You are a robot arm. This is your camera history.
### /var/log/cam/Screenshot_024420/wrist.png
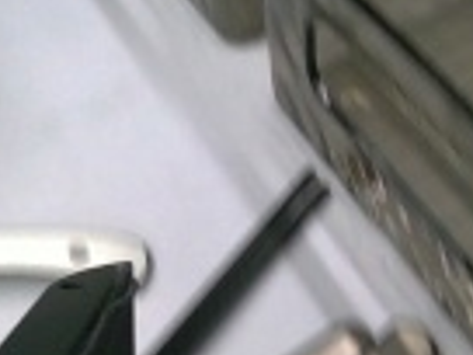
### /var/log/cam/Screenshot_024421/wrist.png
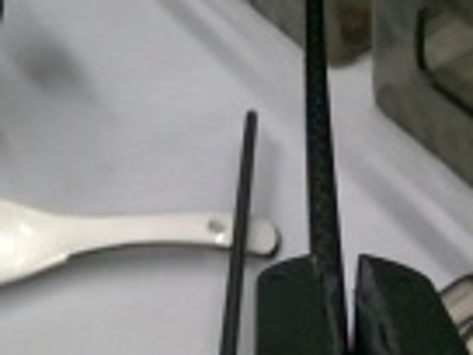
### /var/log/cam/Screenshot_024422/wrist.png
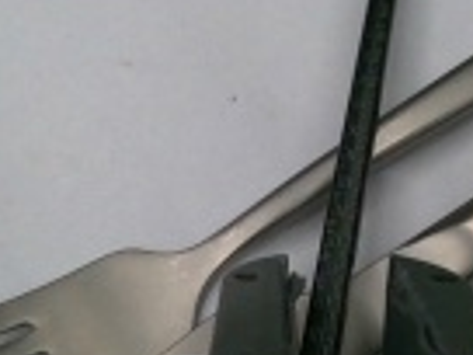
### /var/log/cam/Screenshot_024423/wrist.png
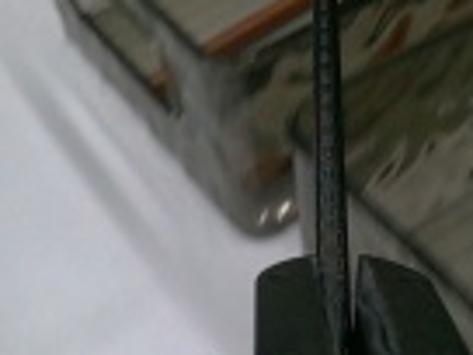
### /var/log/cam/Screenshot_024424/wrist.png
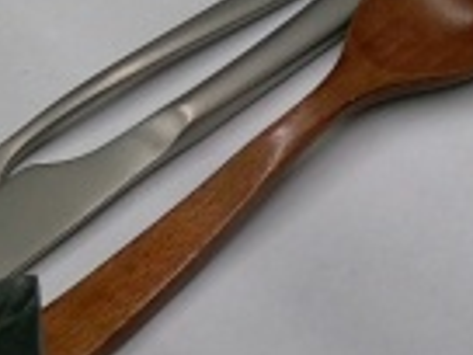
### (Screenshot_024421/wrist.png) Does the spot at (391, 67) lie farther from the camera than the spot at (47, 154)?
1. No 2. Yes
1

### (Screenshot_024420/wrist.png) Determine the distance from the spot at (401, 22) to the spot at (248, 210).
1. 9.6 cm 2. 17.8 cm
1

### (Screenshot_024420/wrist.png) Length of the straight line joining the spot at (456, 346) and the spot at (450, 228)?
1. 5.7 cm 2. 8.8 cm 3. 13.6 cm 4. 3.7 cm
4

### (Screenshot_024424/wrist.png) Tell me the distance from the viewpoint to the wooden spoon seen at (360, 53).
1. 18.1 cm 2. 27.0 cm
1

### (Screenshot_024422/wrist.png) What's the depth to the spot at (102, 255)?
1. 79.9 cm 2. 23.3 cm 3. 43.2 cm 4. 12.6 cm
4

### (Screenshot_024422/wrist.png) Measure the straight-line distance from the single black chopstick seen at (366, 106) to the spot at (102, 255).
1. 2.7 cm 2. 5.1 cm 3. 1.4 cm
2

